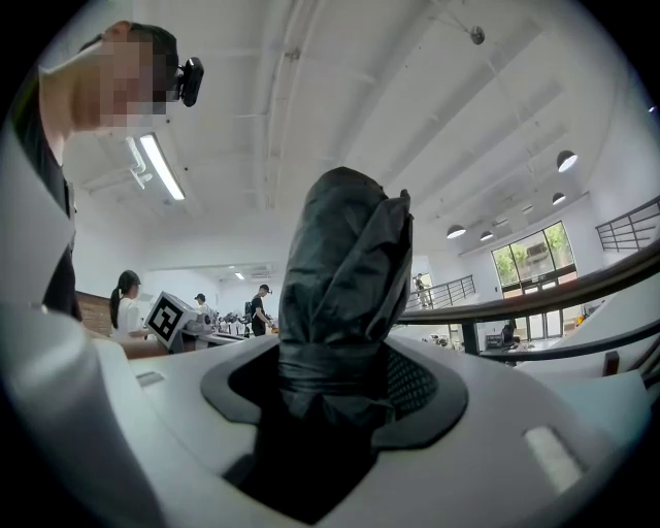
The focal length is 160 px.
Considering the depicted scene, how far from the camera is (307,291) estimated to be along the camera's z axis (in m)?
0.09

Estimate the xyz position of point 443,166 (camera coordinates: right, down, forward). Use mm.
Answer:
(2635, -2221, 2886)

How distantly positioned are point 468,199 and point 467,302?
3.64m

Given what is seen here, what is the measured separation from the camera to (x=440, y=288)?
15.098 feet

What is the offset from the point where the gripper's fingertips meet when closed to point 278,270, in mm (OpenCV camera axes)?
(-1989, 341, 5464)

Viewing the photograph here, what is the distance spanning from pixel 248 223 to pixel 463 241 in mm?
7244

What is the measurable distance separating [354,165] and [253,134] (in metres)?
1.97

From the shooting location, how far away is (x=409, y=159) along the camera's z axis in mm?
2730

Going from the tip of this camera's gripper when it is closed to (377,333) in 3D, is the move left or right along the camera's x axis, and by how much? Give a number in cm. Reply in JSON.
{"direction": "right", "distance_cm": 3.5}

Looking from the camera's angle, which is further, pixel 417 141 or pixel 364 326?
pixel 417 141

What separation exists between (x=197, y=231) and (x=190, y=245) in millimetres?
340

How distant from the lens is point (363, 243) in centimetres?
8.8

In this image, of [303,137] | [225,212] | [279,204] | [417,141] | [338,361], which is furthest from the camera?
[279,204]

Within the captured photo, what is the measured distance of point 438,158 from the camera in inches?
105.18

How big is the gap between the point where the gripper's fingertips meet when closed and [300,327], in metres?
0.03

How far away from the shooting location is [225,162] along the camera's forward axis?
198.1cm

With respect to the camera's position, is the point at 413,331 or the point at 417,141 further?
the point at 413,331

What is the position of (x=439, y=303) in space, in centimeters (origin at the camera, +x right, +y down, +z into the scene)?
(355.5, 145.2, 446.8)

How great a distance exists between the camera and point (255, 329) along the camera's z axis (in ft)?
8.65

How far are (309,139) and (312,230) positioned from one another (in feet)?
9.31

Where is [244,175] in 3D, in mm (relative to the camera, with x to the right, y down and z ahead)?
(-1571, -1509, 2363)

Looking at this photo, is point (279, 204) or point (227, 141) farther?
point (279, 204)

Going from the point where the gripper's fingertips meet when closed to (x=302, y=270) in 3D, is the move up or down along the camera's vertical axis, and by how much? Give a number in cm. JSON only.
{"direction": "up", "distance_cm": 4.7}

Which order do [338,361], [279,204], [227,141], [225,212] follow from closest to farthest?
[338,361]
[227,141]
[225,212]
[279,204]

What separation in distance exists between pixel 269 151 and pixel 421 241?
191.59 inches

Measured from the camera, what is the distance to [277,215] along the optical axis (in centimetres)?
331.5

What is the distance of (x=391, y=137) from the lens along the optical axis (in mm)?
2333
